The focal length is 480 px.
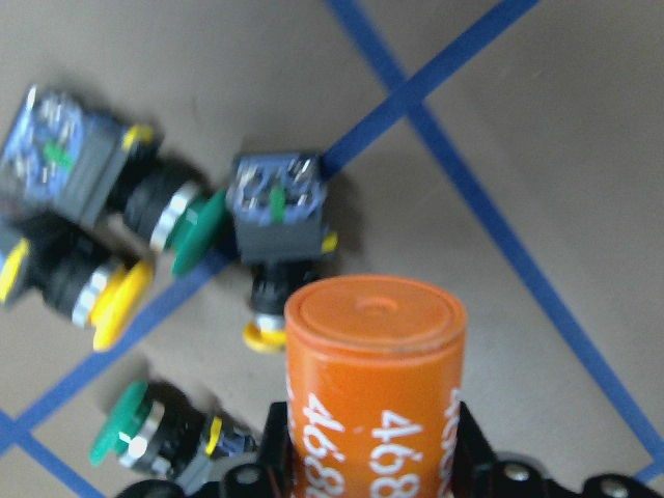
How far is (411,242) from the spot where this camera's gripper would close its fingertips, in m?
0.09

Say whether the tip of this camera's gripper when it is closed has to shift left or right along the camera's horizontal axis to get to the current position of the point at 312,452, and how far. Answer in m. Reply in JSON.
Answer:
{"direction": "left", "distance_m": 0.018}

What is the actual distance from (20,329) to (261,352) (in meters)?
0.12

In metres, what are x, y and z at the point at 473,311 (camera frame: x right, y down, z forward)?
(0.068, 0.032, 0.239)

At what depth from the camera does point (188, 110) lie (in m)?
0.21

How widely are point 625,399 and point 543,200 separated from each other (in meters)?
0.12

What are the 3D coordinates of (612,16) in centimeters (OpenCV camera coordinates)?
(11.5, -9.7, 19.9)

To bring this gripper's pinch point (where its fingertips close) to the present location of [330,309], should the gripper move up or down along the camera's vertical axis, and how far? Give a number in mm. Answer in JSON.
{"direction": "up", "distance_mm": 43}

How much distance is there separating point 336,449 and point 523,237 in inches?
6.06

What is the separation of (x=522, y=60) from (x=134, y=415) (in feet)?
0.78

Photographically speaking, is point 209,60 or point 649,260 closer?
point 209,60

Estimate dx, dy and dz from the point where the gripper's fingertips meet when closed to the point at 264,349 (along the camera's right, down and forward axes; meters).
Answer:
(-0.044, -0.014, 0.050)

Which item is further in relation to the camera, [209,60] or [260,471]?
[209,60]

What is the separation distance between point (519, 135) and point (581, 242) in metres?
0.06

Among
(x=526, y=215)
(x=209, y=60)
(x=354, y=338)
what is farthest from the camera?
(x=526, y=215)

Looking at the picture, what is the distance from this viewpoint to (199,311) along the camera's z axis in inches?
9.09

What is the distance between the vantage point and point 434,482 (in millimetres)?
124

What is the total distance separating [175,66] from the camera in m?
0.20

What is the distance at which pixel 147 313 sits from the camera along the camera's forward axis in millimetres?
230

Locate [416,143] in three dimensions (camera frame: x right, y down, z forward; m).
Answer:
(0.036, -0.047, 0.214)

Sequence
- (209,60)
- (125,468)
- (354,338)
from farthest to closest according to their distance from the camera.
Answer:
(125,468)
(209,60)
(354,338)

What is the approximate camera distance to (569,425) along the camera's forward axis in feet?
0.85

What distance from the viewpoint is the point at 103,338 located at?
20.2cm

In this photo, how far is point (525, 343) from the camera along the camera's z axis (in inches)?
9.64

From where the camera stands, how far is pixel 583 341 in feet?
0.81

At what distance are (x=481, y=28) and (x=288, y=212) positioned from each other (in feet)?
0.37

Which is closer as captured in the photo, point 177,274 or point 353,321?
point 353,321
